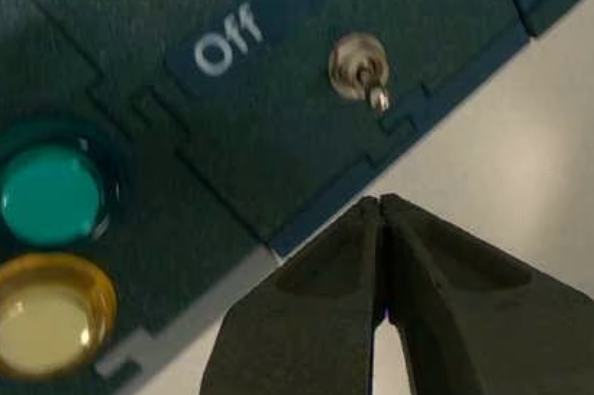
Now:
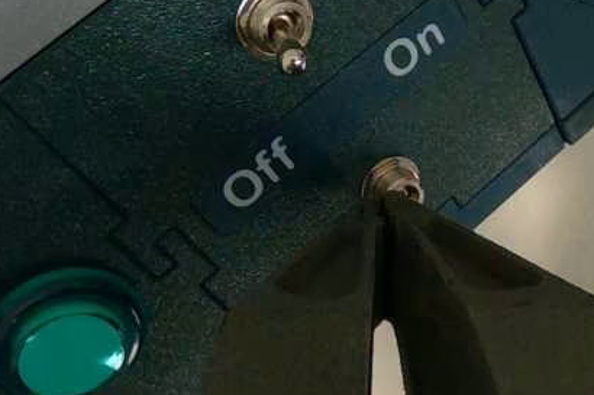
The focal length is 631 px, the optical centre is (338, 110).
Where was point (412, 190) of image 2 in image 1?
[375, 63]
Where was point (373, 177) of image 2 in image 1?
[338, 52]
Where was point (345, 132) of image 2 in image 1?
[310, 6]
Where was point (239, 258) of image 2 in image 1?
[212, 126]
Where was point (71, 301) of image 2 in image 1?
[51, 147]
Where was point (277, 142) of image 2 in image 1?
[245, 9]
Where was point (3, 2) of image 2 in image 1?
out of view
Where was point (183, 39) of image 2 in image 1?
out of view
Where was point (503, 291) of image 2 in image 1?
on the gripper
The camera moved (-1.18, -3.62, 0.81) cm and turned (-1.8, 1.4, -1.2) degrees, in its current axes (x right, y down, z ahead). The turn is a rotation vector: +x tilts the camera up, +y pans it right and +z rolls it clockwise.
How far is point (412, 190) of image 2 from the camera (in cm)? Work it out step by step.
In image 1: (375, 63)
Lens distortion: small
With the camera's turn undone = (375, 63) rotated by (1.8, -1.4, 1.2) degrees = (361, 44)
Parallax in y = 44 - 190 = -146 px
Pixels from centre = 44 - 110 = -66 px
Depth = (focal length * move down - pixels from centre * move ahead) / parallax = (631 * (-3.62) - (-66) * 0.81) / (-146) = (-2284.22 - (-53.46)) / (-146) = -2230.76 / (-146) = 15.3 cm
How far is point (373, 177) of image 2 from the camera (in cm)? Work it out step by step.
In image 1: (338, 52)
Lens distortion: small
With the camera's turn undone = (338, 52) rotated by (1.8, -1.4, 1.2) degrees = (324, 32)
Parallax in y = 32 - 177 = -145 px
Pixels from centre = 32 - 110 = -78 px
Depth = (focal length * move down - pixels from centre * move ahead) / parallax = (631 * (-3.62) - (-78) * 0.81) / (-145) = (-2284.22 - (-63.18)) / (-145) = -2221.04 / (-145) = 15.3 cm
